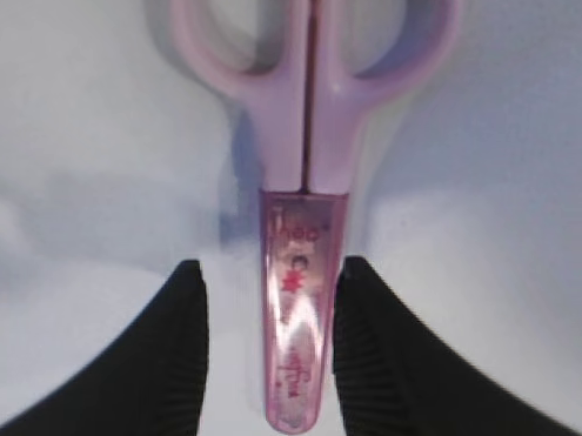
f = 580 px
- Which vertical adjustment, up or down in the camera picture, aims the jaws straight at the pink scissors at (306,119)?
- Go up.
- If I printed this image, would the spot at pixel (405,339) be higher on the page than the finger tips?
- No.
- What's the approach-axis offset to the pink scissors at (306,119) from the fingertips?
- It's 0.8cm.
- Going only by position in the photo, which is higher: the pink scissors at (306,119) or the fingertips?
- In the photo, the pink scissors at (306,119) appears higher than the fingertips.
